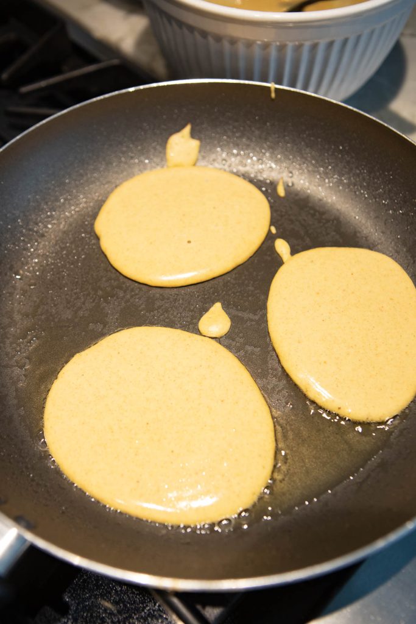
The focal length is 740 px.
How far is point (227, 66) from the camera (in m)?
0.458
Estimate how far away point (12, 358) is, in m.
0.403
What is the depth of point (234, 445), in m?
0.371
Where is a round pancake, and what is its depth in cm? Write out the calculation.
Position in the image: (162, 426)
Edges: (52, 389), (272, 465)
Size in the image = √((272 - 52)² + (465 - 389)²) = 233 px
Real size ≈ 11.9 cm
Distance = focal length × real size / size in the image = 740 × 11.9 / 233 = 37.8 cm
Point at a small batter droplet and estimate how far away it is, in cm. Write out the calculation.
Position in the image: (182, 148)
Edges: (176, 166), (189, 124)
Size in the image = √((189 - 176)² + (166 - 124)²) = 44 px
Real size ≈ 2.8 cm
Distance = focal length × real size / size in the image = 740 × 2.8 / 44 = 47.1 cm
